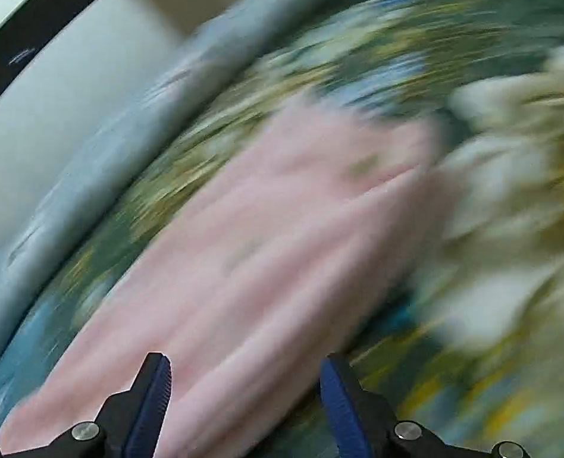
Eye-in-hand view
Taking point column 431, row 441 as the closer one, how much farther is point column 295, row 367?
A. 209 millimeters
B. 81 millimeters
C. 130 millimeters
B
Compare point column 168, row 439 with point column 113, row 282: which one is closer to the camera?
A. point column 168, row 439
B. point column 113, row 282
A
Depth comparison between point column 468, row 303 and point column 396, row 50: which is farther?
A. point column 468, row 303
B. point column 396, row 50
B
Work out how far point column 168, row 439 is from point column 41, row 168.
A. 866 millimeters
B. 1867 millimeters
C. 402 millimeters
B
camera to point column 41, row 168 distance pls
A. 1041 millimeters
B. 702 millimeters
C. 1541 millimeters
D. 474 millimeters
C
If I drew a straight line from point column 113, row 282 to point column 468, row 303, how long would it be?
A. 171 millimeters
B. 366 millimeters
B
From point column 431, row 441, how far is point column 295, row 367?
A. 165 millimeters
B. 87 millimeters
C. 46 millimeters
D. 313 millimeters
B
